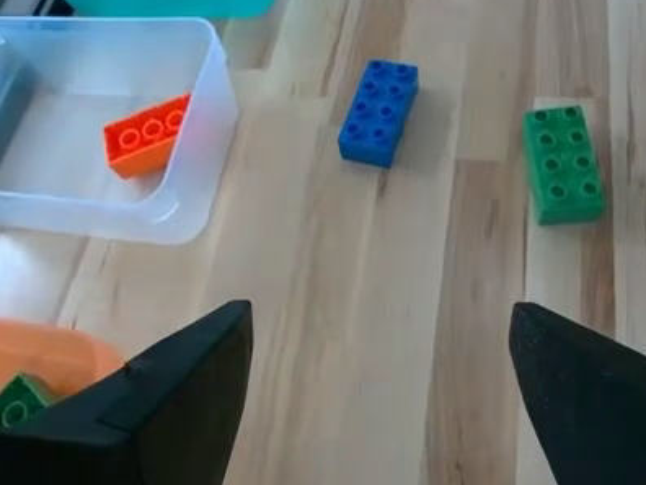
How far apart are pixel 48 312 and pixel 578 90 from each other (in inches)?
13.58

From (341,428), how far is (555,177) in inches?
6.68

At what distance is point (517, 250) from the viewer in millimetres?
279

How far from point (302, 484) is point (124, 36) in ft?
0.92

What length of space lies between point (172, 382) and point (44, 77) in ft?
1.28

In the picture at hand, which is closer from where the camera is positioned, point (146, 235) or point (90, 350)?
point (90, 350)

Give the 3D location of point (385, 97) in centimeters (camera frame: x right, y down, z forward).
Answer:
(3.8, -8.7, 31.3)

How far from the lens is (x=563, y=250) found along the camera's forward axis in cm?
27.4

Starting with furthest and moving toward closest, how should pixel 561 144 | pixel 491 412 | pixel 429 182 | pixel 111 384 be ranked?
1. pixel 429 182
2. pixel 561 144
3. pixel 491 412
4. pixel 111 384

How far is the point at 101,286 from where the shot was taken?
32.1cm

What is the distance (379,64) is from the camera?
32.3 centimetres

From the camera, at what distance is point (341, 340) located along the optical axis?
0.28 m

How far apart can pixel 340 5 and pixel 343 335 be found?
23.9 cm

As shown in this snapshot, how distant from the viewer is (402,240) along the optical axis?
0.29 m

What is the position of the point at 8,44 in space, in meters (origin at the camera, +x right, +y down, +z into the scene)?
(-0.211, -0.133, 0.359)

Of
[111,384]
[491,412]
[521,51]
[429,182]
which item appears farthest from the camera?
[521,51]

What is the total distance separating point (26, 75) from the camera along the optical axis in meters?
0.39

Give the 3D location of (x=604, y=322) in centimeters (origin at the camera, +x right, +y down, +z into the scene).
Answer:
(14.0, 4.0, 25.6)

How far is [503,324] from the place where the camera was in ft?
0.87

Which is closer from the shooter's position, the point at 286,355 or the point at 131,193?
the point at 286,355

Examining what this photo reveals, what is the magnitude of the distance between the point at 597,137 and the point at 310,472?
0.24 meters

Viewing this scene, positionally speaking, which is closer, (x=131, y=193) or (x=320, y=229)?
(x=320, y=229)

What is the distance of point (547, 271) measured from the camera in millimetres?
271
